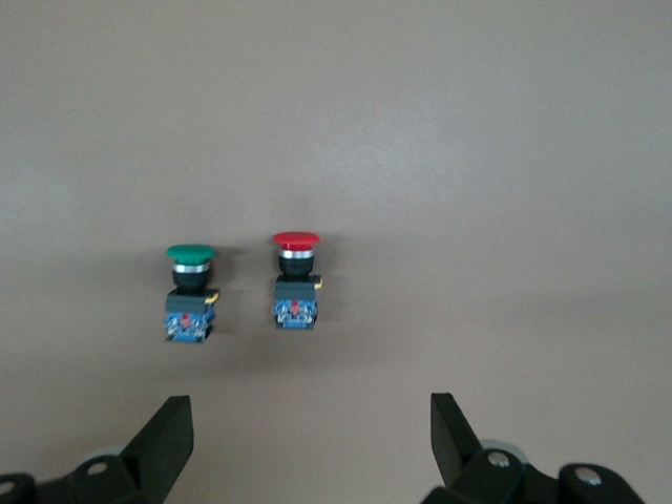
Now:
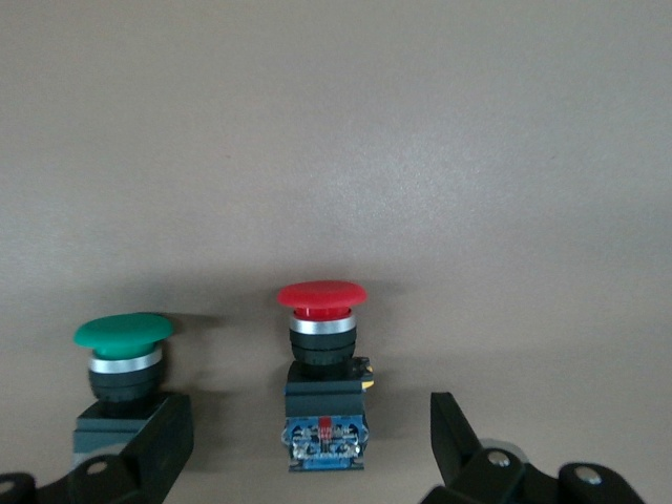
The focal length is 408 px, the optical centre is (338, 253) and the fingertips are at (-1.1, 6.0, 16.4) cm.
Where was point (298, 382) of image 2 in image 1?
[281, 282]
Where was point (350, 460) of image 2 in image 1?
[307, 324]
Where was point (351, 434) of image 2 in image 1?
[308, 310]
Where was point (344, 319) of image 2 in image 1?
[307, 251]
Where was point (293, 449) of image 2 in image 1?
[277, 317]
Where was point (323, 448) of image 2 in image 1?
[293, 317]
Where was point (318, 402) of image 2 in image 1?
[291, 293]
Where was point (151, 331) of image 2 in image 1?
[205, 252]
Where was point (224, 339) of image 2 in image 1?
[242, 261]
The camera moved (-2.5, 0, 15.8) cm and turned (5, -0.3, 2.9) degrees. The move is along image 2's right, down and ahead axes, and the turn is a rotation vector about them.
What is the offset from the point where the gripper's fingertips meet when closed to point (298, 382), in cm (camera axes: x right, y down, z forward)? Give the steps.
Match in image 1: (281, 282)
Lens distortion: small
Without the rotation = (281, 282) rotated by (-5, 0.3, -2.9) degrees = (285, 321)
Shift in y = 321 − 382 = -61 px
Pixels from centre = 321 − 253 = 68 px
Depth = (focal length × move down − pixels from centre × move ahead) ÷ shift = (408 × 0 − 68 × 15.8) ÷ (-61) = (0 − 1074.4) ÷ (-61) = -1074.4 ÷ (-61) = 17.6 cm
Right of the camera = (x − centre x) × depth ÷ focal length = (298 − 338) × 17.6 ÷ 408 = -1.7 cm
Down from the camera = (y − centre y) × depth ÷ focal length = (382 − 253) × 17.6 ÷ 408 = 5.6 cm
From the fingertips = (right, down, depth) − fingertips = (-1.7, 5.6, 17.6) − (-1.1, 6.0, 16.4) = (-0.6, -0.4, 1.2) cm
Between the fingers? maybe
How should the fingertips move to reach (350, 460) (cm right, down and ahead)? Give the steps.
Match in image 1: (307, 324)
Lens distortion: small
Without the rotation = (307, 324) rotated by (-5, 0.3, -2.9) degrees = (313, 363)
Shift in y = 363 − 460 = -97 px
Pixels from centre = 363 − 253 = 110 px
Depth = (focal length × move down − pixels from centre × move ahead) ÷ shift = (408 × 0 − 110 × 15.8) ÷ (-97) = (0 − 1738) ÷ (-97) = -1738 ÷ (-97) = 17.9 cm
Right of the camera = (x − centre x) × depth ÷ focal length = (350 − 338) × 17.9 ÷ 408 = 0.5 cm
Down from the camera = (y − centre y) × depth ÷ focal length = (460 − 253) × 17.9 ÷ 408 = 9.1 cm
From the fingertips = (right, down, depth) − fingertips = (0.5, 9.1, 17.9) − (-1.1, 6.0, 16.4) = (1.6, 3.1, 1.5) cm
Between the fingers? no
